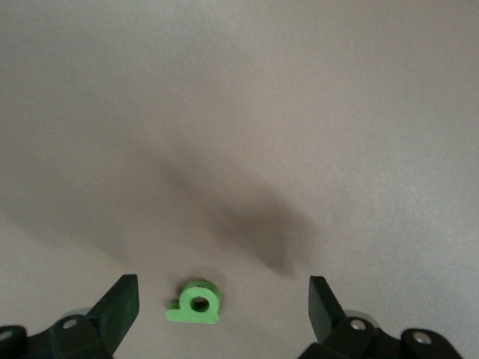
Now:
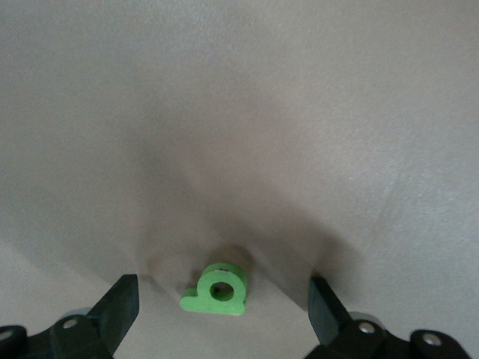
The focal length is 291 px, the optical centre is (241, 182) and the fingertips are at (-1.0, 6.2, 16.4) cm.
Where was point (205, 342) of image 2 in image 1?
[187, 347]
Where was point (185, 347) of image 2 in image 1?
[171, 352]
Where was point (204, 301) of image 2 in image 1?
[185, 313]
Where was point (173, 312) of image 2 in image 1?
[160, 322]
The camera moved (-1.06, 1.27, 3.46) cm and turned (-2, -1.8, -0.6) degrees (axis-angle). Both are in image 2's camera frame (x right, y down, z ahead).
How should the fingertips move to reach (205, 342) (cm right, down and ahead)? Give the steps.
Same point in image 1: (187, 347)
Lens distortion: small
Corrected for the turn = (187, 347) rotated by (2, 1.8, 0.6) degrees = (196, 332)
Disparity in y = 332 - 342 = -10 px
Pixels from centre = 332 - 182 = 150 px
Depth = (focal length * move down - pixels from centre * move ahead) / disparity = (291 * 1.27 - 150 * 3.46) / (-10) = (369.57 - 519) / (-10) = -149.43 / (-10) = 14.9 cm
Right of the camera = (x - centre x) * depth / focal length = (205 - 241) * 14.9 / 291 = -1.8 cm
Down from the camera = (y - centre y) * depth / focal length = (342 - 182) * 14.9 / 291 = 8.2 cm
Offset = (right, down, depth) - fingertips = (-1.8, 8.2, 14.9) - (-1.0, 6.2, 16.4) = (-0.8, 2.0, -1.5) cm
Between the fingers? no
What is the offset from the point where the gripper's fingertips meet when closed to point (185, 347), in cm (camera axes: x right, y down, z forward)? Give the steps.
Same point in image 1: (171, 352)
Lens distortion: small
Corrected for the turn = (171, 352) rotated by (2, 1.8, 0.6) degrees = (180, 337)
Disparity in y = 337 - 347 = -10 px
Pixels from centre = 337 - 182 = 155 px
Depth = (focal length * move down - pixels from centre * move ahead) / disparity = (291 * 1.27 - 155 * 3.46) / (-10) = (369.57 - 536.3) / (-10) = -166.73 / (-10) = 16.7 cm
Right of the camera = (x - centre x) * depth / focal length = (185 - 241) * 16.7 / 291 = -3.2 cm
Down from the camera = (y - centre y) * depth / focal length = (347 - 182) * 16.7 / 291 = 9.5 cm
Offset = (right, down, depth) - fingertips = (-3.2, 9.5, 16.7) - (-1.0, 6.2, 16.4) = (-2.2, 3.3, 0.3) cm
Between the fingers? no
